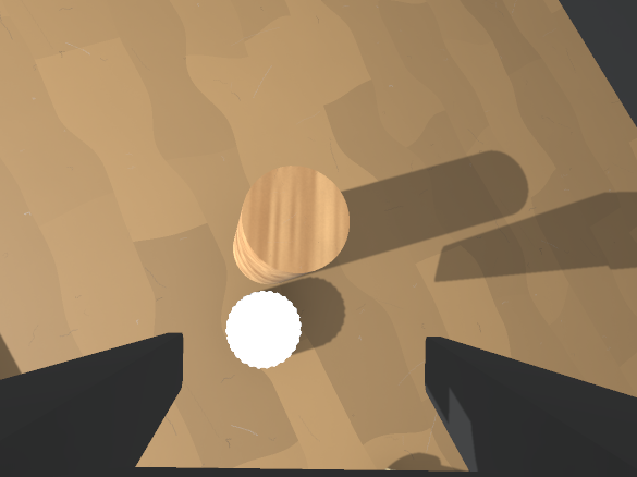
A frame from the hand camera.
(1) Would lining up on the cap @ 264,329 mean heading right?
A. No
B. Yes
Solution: A.
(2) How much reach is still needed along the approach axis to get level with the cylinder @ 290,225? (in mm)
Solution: 16 millimeters.
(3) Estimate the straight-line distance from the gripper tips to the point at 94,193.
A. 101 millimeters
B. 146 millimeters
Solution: B.
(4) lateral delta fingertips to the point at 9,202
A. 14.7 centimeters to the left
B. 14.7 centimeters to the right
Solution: A.
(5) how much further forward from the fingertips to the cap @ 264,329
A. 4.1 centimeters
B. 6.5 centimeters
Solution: B.
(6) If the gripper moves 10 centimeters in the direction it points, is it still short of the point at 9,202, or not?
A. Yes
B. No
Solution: B.
